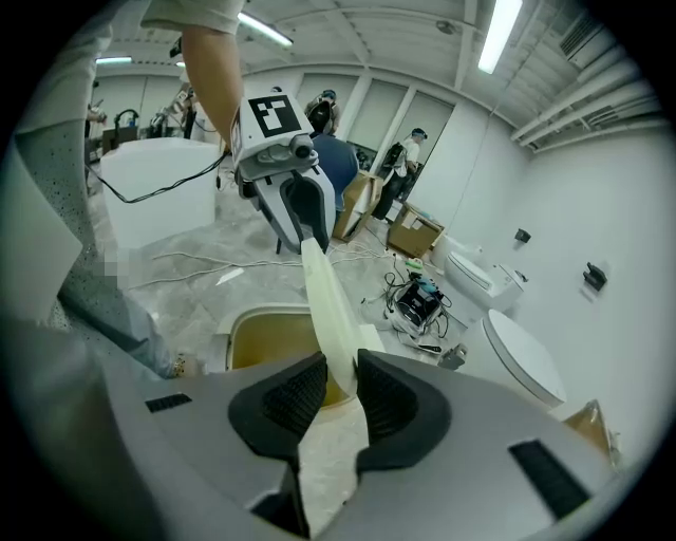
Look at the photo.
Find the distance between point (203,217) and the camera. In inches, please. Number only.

38.0

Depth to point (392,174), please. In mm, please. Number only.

2344

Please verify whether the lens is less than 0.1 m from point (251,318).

No.

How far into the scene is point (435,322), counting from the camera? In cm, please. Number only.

115.0

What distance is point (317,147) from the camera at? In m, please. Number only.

1.062

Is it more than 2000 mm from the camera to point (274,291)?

No.

